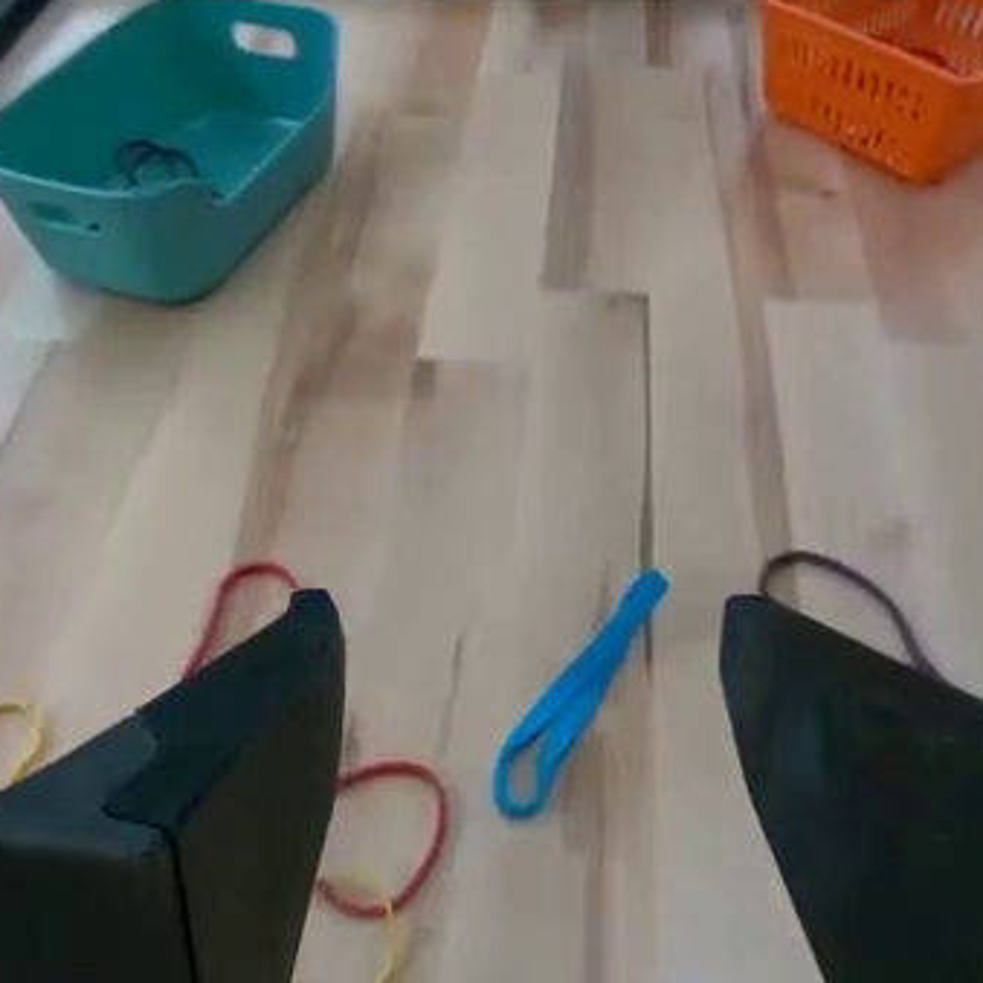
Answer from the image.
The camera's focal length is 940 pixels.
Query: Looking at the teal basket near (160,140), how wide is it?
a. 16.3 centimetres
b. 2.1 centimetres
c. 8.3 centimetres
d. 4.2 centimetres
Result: a.
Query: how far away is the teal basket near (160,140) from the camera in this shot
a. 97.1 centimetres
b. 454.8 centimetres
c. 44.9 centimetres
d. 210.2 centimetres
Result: c.
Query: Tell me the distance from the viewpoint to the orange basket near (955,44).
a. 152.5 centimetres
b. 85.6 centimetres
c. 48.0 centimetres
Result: c.
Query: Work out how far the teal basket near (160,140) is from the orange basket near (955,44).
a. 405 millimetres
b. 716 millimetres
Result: a.
